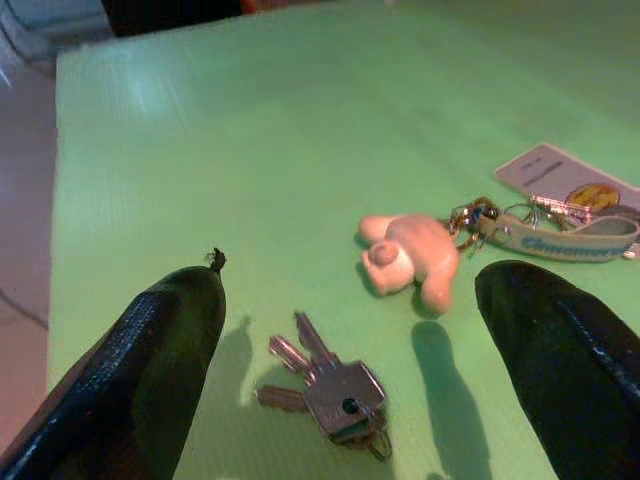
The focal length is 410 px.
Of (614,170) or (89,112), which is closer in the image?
(614,170)

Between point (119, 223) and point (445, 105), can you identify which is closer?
point (119, 223)

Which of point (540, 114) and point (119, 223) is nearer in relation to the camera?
point (119, 223)

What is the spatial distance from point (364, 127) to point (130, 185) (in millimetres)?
145

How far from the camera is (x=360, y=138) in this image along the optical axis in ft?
0.82

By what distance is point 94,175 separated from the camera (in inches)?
9.26

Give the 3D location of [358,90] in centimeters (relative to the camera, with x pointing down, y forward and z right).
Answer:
(-11.1, 29.1, 2.4)

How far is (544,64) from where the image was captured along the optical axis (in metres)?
0.32

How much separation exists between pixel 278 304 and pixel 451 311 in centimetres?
7.2

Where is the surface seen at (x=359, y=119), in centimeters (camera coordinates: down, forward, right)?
(-8.2, 26.5, 2.2)

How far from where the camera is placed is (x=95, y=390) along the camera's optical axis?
0.190ft

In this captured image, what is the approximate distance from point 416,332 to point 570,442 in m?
0.09

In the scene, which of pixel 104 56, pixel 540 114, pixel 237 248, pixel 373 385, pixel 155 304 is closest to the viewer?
pixel 155 304

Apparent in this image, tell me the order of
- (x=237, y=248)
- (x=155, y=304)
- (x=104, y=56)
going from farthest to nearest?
(x=104, y=56) → (x=237, y=248) → (x=155, y=304)

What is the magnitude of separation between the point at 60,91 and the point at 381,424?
33.1cm

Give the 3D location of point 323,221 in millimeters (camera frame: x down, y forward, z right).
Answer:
(-11, 203, -1)

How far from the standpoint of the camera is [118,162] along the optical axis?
24.2 centimetres

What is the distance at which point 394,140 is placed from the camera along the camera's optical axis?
0.25m

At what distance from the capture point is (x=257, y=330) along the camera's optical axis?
0.16 metres

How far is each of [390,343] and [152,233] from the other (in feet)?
0.42

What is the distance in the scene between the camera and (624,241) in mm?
179

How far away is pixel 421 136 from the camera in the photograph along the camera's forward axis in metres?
0.25

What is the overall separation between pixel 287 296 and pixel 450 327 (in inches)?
2.67
